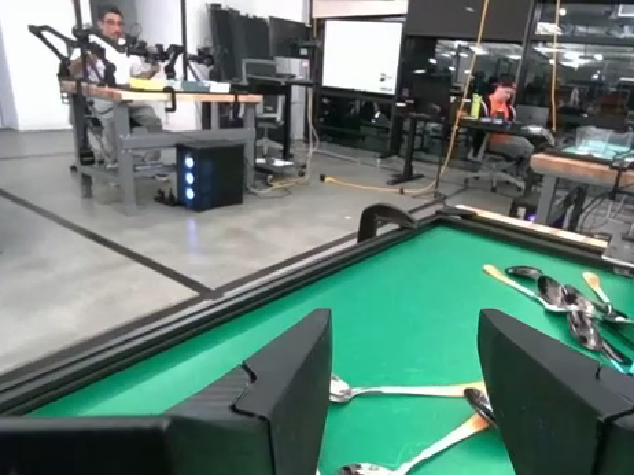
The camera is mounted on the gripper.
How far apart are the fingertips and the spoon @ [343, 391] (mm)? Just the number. 254
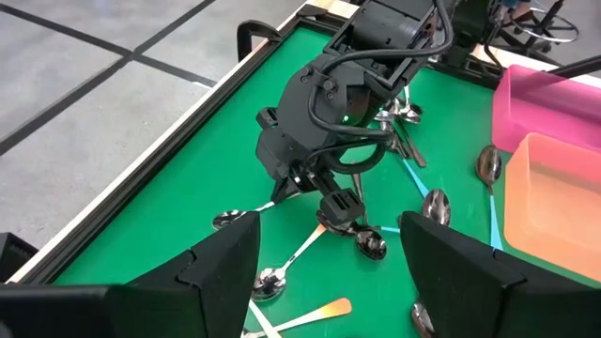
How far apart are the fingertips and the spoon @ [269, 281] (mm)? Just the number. 271
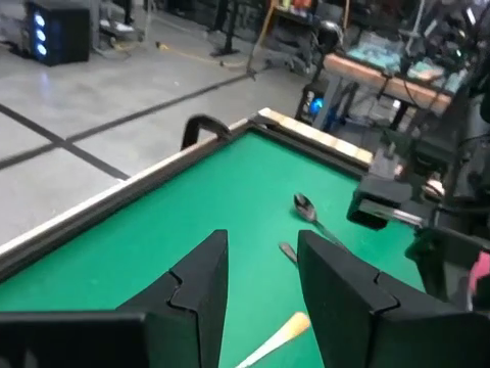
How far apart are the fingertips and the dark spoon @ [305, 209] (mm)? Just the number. 448
